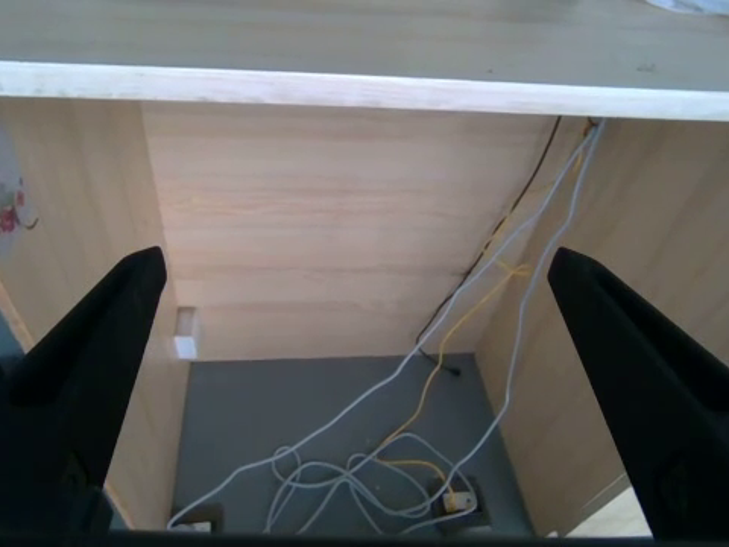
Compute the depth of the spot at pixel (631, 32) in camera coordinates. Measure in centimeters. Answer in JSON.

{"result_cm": 36.8}

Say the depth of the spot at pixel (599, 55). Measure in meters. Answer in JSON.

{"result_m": 0.327}

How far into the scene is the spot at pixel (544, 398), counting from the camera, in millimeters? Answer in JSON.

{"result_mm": 1028}

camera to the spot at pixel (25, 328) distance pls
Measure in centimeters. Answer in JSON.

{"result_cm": 37.3}

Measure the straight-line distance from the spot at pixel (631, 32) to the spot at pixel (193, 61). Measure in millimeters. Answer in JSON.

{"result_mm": 296}

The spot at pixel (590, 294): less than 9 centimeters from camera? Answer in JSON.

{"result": false}

